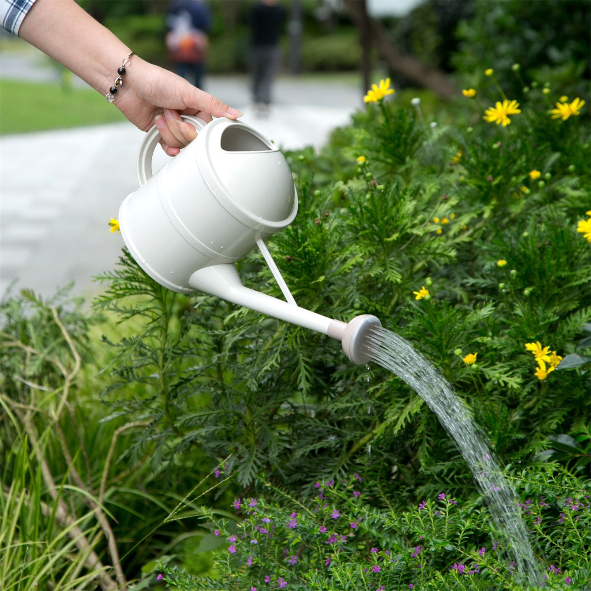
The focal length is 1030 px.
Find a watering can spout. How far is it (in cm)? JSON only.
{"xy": [286, 311], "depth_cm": 103.4}
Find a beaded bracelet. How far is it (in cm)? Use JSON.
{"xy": [118, 79], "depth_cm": 116.3}
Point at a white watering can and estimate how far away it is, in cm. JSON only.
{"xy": [222, 222], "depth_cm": 103.7}
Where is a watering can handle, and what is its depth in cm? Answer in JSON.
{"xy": [152, 145], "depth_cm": 115.2}
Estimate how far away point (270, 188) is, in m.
1.039
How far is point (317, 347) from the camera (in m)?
1.196
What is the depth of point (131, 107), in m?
1.194
